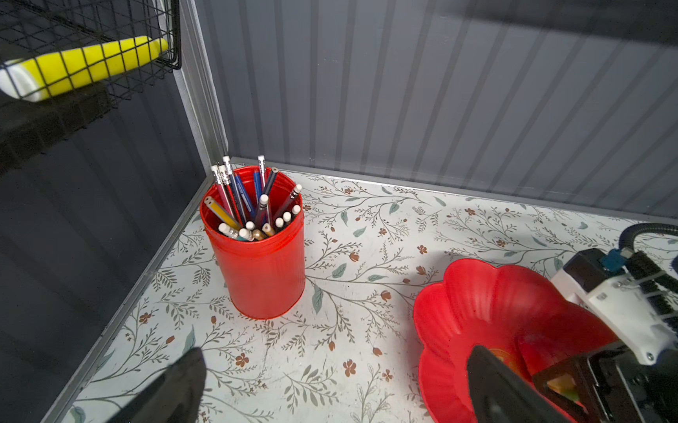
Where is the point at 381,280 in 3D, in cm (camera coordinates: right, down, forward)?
(6.3, 9.7, 39.8)

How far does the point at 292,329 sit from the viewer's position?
13.38 inches

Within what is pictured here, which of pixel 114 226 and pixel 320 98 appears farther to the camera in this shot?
pixel 320 98

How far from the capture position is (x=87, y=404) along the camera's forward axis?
27.0 cm

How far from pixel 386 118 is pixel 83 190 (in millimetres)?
463

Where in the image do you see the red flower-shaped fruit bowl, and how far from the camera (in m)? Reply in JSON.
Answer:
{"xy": [467, 300], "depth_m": 0.367}

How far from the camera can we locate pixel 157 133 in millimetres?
420

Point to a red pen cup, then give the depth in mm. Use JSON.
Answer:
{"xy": [260, 260], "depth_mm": 253}

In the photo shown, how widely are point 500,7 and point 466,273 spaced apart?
0.354 meters

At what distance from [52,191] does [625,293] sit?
22.30 inches

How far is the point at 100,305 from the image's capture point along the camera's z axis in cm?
35.1

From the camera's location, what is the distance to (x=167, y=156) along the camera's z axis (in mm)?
450

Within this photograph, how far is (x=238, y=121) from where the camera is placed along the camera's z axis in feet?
1.781

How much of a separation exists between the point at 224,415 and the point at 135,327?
0.155m

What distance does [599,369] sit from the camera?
0.234 m

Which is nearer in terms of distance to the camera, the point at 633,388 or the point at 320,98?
the point at 633,388

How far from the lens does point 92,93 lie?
14.7 centimetres

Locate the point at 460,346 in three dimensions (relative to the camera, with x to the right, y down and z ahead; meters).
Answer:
(0.155, 0.162, 0.342)

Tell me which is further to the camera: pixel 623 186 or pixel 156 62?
pixel 623 186
